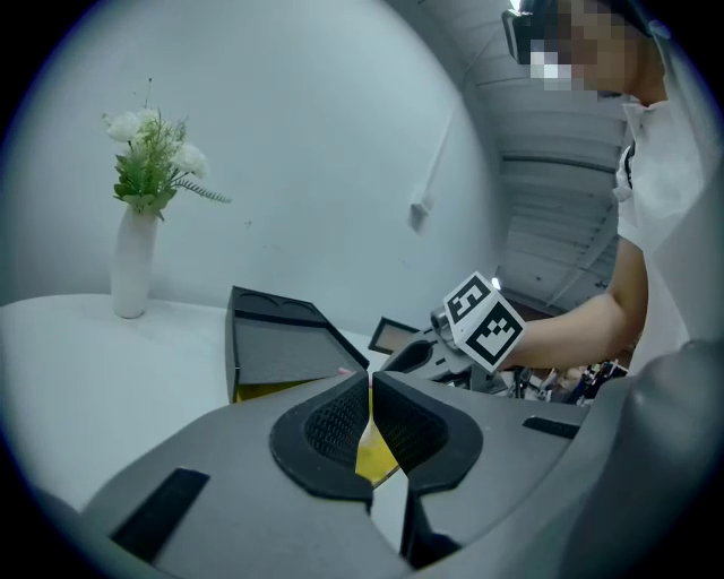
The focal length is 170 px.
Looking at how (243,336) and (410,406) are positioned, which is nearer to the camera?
(410,406)

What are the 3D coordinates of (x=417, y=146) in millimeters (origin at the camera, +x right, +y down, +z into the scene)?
(212, -581, 564)

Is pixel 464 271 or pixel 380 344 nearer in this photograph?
pixel 380 344

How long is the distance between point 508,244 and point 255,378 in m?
3.703

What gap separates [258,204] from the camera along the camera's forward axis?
1.134ft

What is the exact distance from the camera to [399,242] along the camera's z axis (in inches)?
26.74

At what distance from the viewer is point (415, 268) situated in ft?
2.632

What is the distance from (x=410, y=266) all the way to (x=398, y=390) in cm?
73.1

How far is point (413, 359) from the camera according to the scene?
9.50 inches

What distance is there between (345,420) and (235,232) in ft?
1.445

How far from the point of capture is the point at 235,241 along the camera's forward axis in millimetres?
342

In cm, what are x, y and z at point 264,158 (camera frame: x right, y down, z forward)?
(-24.1, -30.7, 31.2)

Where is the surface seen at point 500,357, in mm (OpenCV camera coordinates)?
(140, 73, 144)

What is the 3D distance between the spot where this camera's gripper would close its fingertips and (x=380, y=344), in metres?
0.431

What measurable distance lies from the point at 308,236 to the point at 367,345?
37.8 centimetres

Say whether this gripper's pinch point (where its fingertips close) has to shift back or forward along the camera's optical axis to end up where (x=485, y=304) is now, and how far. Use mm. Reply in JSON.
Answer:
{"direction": "forward", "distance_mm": 31}

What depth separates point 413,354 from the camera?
240 millimetres

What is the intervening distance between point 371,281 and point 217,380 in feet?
1.800

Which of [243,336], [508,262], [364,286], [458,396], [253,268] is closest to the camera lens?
[458,396]

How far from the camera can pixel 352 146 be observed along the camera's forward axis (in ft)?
1.395

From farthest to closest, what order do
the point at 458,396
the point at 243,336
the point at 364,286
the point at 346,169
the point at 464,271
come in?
the point at 464,271 > the point at 364,286 > the point at 346,169 > the point at 243,336 > the point at 458,396

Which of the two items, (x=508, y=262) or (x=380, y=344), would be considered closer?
(x=380, y=344)

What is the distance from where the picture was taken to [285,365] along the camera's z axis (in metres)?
0.202

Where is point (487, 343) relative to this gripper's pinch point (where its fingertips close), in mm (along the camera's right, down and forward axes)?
(110, 0, 33)

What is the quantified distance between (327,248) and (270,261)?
0.549ft

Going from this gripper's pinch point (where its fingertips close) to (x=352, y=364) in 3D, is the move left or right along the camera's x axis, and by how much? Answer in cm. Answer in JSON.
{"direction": "left", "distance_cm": 3.1}

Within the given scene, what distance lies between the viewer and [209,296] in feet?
1.098
